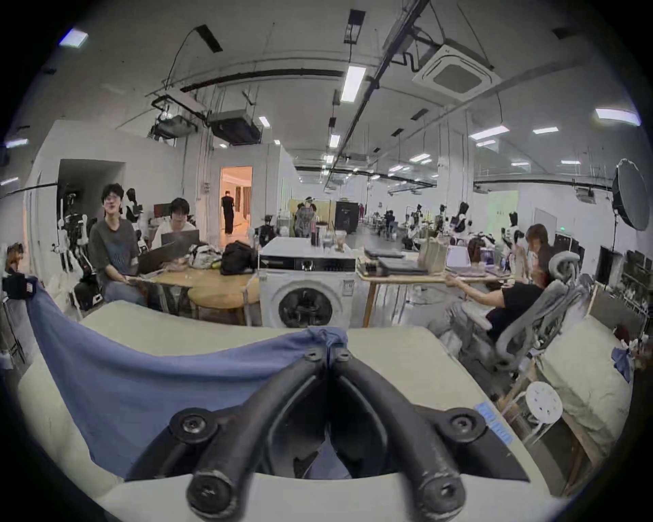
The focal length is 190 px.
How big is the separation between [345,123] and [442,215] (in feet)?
18.723

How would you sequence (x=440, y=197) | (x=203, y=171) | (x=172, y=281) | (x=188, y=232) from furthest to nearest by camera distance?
(x=440, y=197) > (x=203, y=171) > (x=188, y=232) > (x=172, y=281)

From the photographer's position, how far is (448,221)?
166.89 inches

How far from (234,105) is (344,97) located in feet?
14.398

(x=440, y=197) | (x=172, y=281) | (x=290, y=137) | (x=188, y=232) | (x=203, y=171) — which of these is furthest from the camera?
(x=290, y=137)

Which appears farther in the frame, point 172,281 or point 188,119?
point 188,119

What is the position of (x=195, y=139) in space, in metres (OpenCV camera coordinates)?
(-3.907, -3.611, 4.126)

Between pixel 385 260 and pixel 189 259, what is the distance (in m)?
1.332

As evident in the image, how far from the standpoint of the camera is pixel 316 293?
1.182 meters

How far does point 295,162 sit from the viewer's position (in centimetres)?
743.5

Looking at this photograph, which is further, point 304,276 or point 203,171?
point 203,171

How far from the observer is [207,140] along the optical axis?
14.643ft

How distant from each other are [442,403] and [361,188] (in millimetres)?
8154

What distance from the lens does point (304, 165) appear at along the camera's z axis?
752.2 centimetres

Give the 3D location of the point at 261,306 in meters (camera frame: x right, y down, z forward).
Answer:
(-0.414, 0.288, 1.159)

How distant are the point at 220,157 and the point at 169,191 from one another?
1.925m

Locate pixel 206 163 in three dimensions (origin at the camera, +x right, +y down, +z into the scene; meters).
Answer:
(-3.716, -3.030, 4.739)

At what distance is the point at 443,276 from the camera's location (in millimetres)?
1194

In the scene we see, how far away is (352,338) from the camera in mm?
835

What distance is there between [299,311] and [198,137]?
613.4 centimetres

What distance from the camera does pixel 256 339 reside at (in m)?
0.770

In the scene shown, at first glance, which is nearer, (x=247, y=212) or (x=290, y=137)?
(x=247, y=212)

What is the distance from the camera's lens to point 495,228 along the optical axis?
3340 mm
